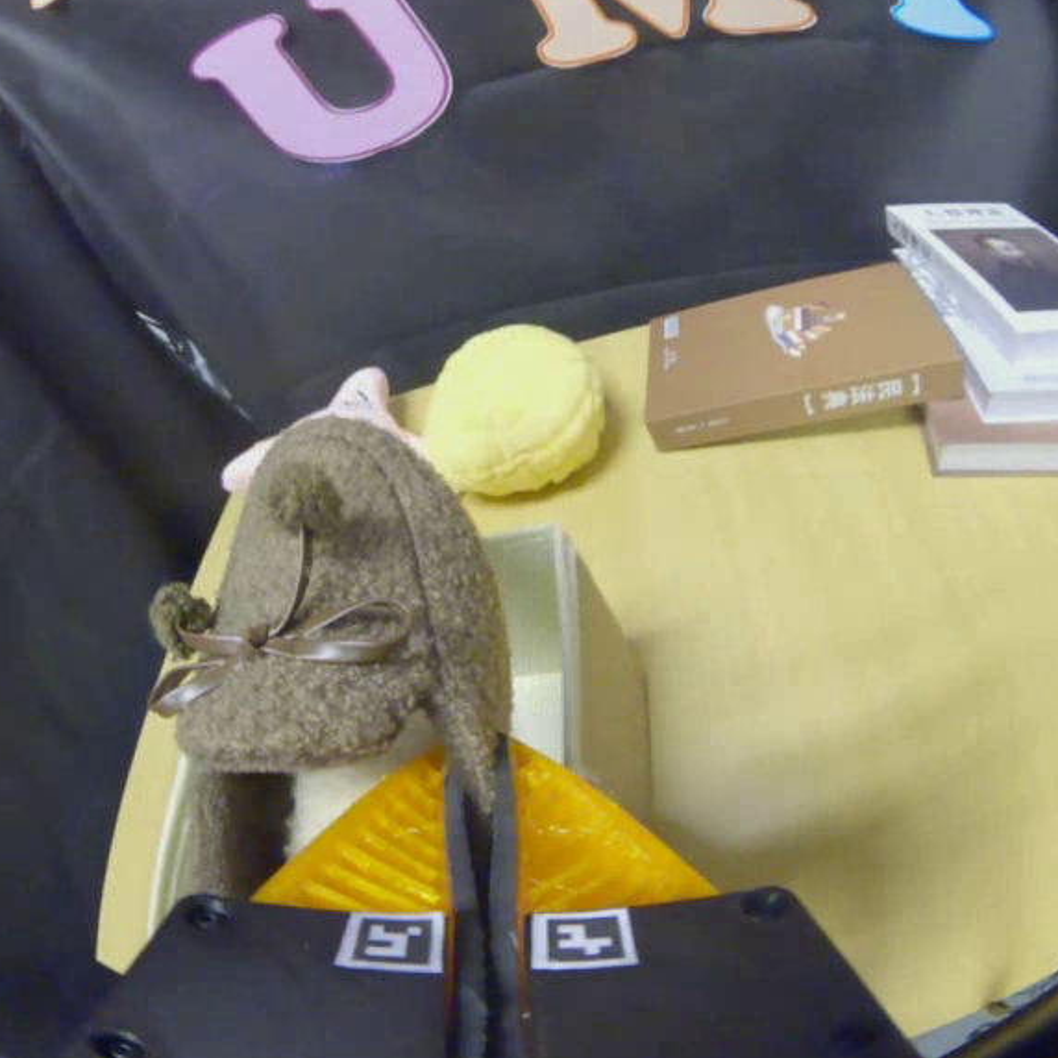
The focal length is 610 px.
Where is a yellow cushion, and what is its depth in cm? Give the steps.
Position in the image: (518, 394)
Endpoints: (430, 410), (603, 410)
Apparent size = 603 - 430 = 173 px
Actual size: about 13.8 cm
Distance = focal length * actual size / apparent size = 610 * 13.8 / 173 = 48.7 cm
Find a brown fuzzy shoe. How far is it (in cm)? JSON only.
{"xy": [330, 657], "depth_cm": 13.4}
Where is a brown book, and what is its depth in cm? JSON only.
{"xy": [831, 348], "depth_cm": 40.8}
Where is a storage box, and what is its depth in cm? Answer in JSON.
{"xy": [576, 722], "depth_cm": 19.5}
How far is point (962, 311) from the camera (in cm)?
36.2
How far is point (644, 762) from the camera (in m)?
0.301
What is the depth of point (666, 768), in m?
0.314
